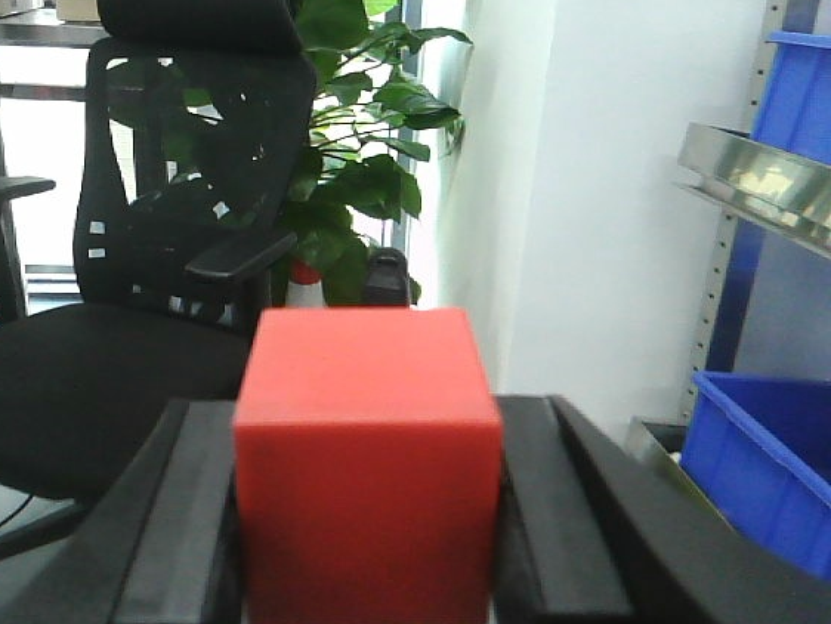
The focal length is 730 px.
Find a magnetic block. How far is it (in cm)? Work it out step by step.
Location: (368, 426)
Opposite edges: (237, 466), (499, 466)
Apparent size = 499 − 237 = 262 px
True size ≈ 3.0 cm
Depth = focal length × true size / apparent size = 730 × 3.0 / 262 = 8.4 cm
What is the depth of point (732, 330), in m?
1.296
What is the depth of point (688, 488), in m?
1.200
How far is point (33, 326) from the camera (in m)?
1.337
